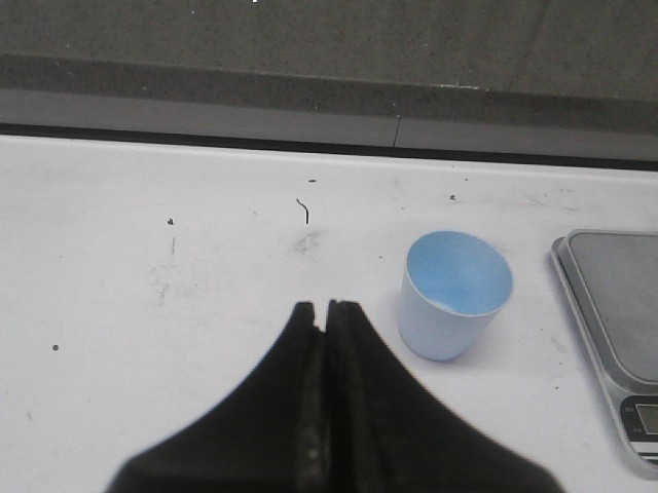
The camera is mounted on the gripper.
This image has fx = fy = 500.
In camera coordinates, the point at column 157, row 16 has a depth of 53cm.
Along the optical axis, the point at column 301, row 272 is offset behind the point at column 362, row 402 by 36cm.
Of the point at column 152, row 380 and the point at column 140, row 151, the one nearer the lens is the point at column 152, row 380.
In this image, the depth of the point at column 548, row 66 is roughly 53cm.
The Euclidean distance from the point at column 362, row 402 to the point at column 301, row 272 measures 37cm.
The point at column 258, row 174 is at a depth of 52cm.
